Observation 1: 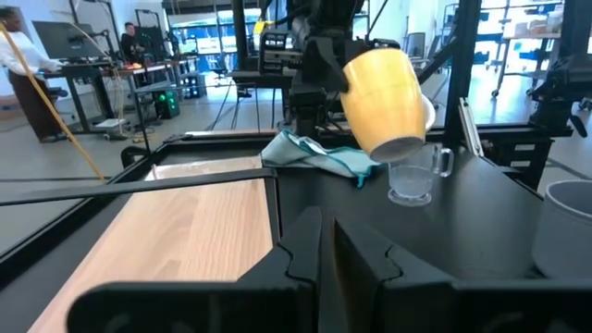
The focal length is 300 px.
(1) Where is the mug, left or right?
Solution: right
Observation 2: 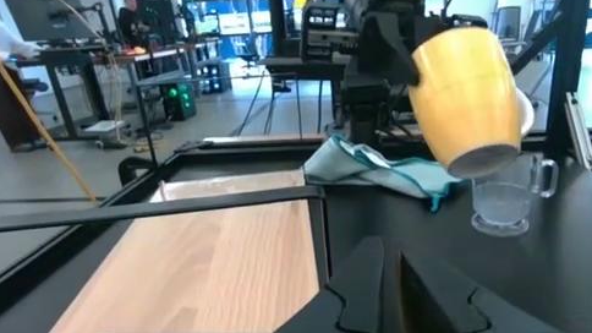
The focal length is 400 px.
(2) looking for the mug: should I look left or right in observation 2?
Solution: right
